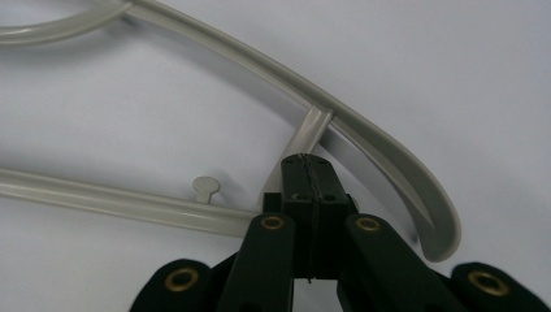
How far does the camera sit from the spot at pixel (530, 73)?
About 150 mm.
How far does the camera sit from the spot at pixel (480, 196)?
About 130 mm.
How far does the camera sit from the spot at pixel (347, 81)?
About 141 mm.
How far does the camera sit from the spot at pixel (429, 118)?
About 139 mm.
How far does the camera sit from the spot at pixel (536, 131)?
About 140 mm.
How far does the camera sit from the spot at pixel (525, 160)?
About 135 mm.
